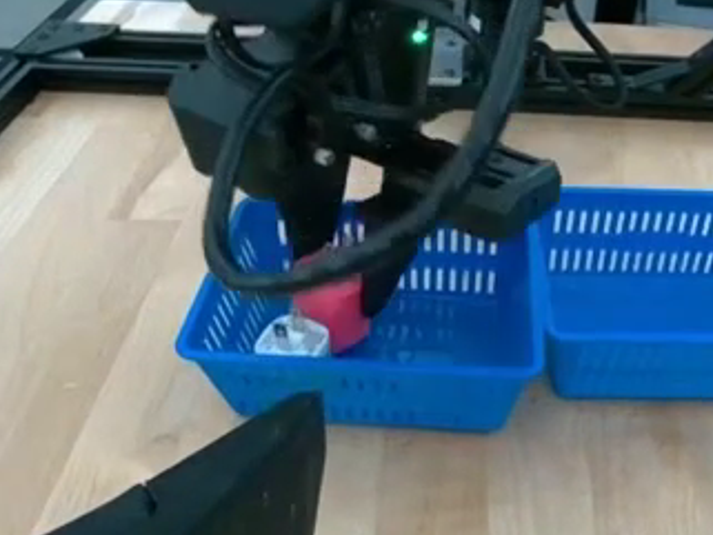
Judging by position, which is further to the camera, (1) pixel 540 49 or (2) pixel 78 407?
(1) pixel 540 49

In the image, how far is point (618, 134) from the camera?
1.711 feet

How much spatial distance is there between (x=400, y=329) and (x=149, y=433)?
13.1 cm

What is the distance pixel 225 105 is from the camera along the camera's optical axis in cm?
25.2

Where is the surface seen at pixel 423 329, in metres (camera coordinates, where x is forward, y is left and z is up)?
(0.380, -0.036, -0.033)

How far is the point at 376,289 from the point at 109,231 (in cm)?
20.0

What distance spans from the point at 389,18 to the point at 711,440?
236mm

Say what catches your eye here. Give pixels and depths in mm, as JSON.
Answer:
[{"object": "red block", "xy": [334, 309], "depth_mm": 339}]

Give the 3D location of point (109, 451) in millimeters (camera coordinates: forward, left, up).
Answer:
(337, 109, -83)

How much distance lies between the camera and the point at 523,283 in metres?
0.341

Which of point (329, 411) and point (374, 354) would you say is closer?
point (329, 411)

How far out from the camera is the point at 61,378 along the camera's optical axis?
373mm

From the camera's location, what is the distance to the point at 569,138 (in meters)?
0.519

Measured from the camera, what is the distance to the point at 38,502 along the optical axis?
1.051 ft

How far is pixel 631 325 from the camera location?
37.3 cm

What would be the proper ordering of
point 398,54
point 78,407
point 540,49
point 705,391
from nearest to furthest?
point 398,54 < point 705,391 < point 78,407 < point 540,49

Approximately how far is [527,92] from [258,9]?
37.9 centimetres

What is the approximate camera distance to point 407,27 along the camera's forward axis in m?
0.265
